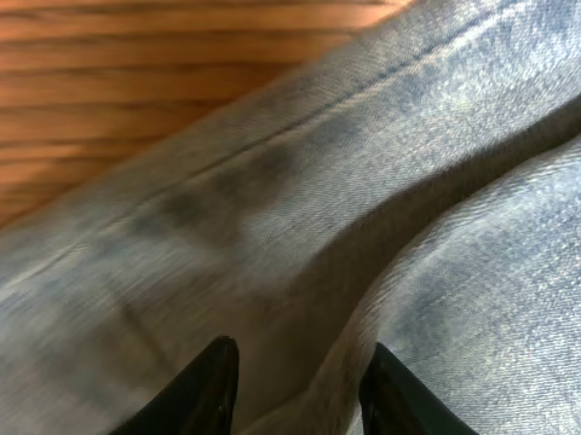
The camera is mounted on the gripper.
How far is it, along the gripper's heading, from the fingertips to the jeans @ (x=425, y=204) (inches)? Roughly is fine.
Roughly 1 inch

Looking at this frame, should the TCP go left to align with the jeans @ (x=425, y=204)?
No

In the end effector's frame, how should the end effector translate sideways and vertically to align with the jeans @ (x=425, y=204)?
3.5 cm to the right, then 2.8 cm up

